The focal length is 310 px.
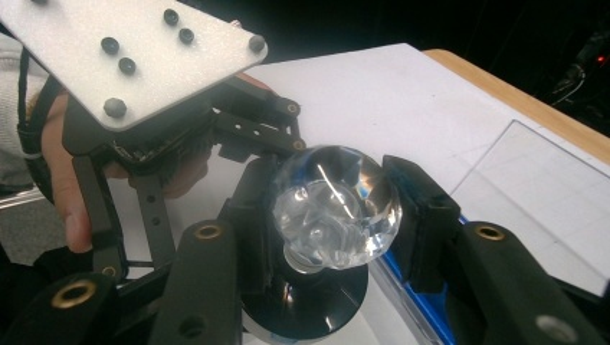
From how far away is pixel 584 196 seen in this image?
0.305 m

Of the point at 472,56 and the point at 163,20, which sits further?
the point at 472,56

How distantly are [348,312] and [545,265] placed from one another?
232 millimetres

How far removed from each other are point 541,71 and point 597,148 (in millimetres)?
1152

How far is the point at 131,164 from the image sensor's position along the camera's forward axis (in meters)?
0.133

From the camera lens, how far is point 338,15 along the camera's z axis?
1.155m

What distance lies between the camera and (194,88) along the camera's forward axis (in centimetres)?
10.8

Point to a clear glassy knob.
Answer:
(334, 204)

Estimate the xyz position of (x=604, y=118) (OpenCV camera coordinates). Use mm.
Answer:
(1493, -267, 1546)

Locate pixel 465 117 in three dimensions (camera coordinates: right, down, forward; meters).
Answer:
(0.206, -0.070, 0.398)

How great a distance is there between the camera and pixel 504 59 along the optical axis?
1.304 metres

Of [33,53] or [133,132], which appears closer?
[33,53]

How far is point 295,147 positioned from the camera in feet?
0.564

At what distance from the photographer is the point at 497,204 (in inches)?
11.42

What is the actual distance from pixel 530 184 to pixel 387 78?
239mm

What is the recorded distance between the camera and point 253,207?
75 mm

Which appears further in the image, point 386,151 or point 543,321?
point 386,151
